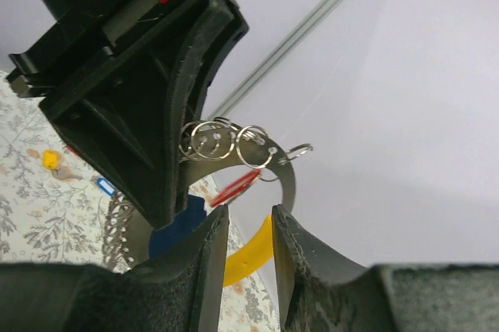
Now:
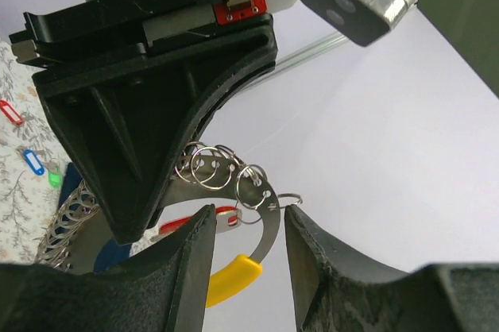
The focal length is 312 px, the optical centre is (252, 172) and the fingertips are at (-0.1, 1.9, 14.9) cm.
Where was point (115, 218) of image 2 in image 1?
[144, 207]
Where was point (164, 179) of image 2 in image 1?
[171, 162]
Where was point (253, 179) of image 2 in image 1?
[255, 140]
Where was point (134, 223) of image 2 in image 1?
[161, 208]
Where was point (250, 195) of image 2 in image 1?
[259, 155]
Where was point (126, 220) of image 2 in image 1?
[153, 206]
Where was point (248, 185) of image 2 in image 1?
[254, 146]
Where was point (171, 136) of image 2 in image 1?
[162, 121]
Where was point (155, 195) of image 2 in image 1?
[169, 178]
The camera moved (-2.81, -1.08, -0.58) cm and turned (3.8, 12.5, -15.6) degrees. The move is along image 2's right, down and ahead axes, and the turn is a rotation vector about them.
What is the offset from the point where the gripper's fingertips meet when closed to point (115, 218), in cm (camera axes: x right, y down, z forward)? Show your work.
Same point in image 1: (144, 207)
Lens distortion: small
Corrected for the turn = (144, 207) rotated by (-3.8, -12.5, 15.6) degrees = (50, 189)
Parallax in x = 50 - 115 = -65 px
Pixels from centre = 50 - 252 = -202 px
Depth = (focal length * move right - pixels from centre * move ahead) / parallax = (312 * (-2.81) - (-202) * (-0.58)) / (-65) = (-876.72 - 117.16) / (-65) = -993.88 / (-65) = 15.3 cm
Right of the camera = (x - centre x) * depth / focal length = (115 - 252) * 15.3 / 312 = -6.7 cm
Down from the camera = (y - centre y) * depth / focal length = (218 - 172) * 15.3 / 312 = 2.3 cm
Offset = (right, down, depth) - fingertips = (-6.7, 2.3, 15.3) - (-0.1, 1.9, 14.9) = (-6.6, 0.4, 0.4) cm
If I closed now, would that point be between the fingertips? no
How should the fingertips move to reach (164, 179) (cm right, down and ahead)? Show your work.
Same point in image 1: (171, 162)
Lens distortion: small
Corrected for the turn = (171, 162) rotated by (-3.8, -12.5, 15.6) degrees = (97, 150)
Parallax in x = 97 - 164 = -67 px
Pixels from centre = 97 - 252 = -155 px
Depth = (focal length * move right - pixels from centre * move ahead) / parallax = (312 * (-2.81) - (-155) * (-0.58)) / (-67) = (-876.72 - 89.9) / (-67) = -966.62 / (-67) = 14.4 cm
Right of the camera = (x - centre x) * depth / focal length = (164 - 252) * 14.4 / 312 = -4.1 cm
Down from the camera = (y - centre y) * depth / focal length = (179 - 172) * 14.4 / 312 = 0.3 cm
Offset = (right, down, depth) - fingertips = (-4.1, 0.3, 14.4) - (-0.1, 1.9, 14.9) = (-4.0, -1.6, -0.5) cm
If I closed now, would that point be between the fingertips? maybe
